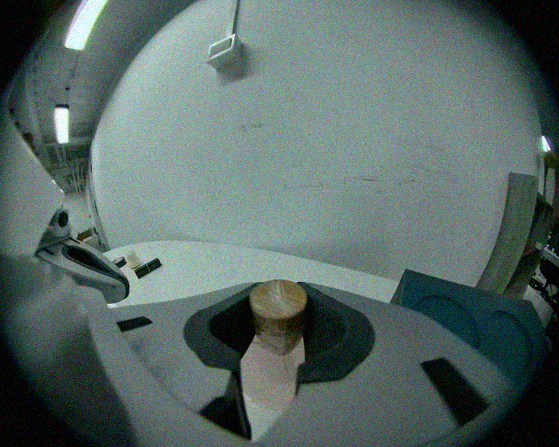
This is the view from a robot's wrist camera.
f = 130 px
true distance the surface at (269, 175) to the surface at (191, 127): 28.7 cm.
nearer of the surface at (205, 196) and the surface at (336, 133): The surface at (336, 133).
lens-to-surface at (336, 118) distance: 21.2 cm.
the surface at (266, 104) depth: 23.5 cm.
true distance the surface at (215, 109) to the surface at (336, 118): 30.0 cm.
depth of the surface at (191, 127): 28.9 cm.
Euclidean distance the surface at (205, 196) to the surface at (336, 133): 36.6 cm.
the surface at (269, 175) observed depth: 28.8 cm.
